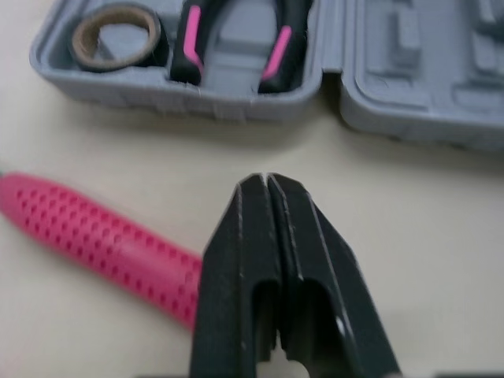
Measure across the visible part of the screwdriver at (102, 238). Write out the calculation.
Real size ≈ 2.0 cm
Endpoints: (87, 267), (117, 214)
Size in the image = √((117 - 87)² + (267 - 214)²) = 61 px
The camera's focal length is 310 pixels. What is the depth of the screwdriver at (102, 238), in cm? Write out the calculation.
Depth = focal length · real size / size in the image = 310 · 2.0 / 61 = 10.2 cm
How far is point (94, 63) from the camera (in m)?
0.123
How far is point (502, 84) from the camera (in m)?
0.117
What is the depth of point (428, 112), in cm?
10.9
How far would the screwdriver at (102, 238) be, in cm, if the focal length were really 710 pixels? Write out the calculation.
Depth = focal length · real size / size in the image = 710 · 2.0 / 61 = 23.3 cm
